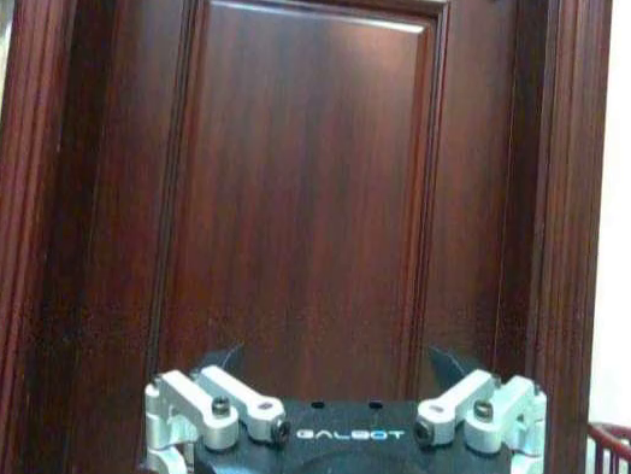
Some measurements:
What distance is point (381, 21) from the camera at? 66.2 centimetres
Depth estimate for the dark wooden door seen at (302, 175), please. 65.9 centimetres
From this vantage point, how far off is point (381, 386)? 64.7 centimetres
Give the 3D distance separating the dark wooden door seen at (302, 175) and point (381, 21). 24.0 centimetres
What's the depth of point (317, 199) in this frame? 65.8 centimetres
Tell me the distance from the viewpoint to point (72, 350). 63.3 centimetres
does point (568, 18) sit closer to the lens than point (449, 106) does yes
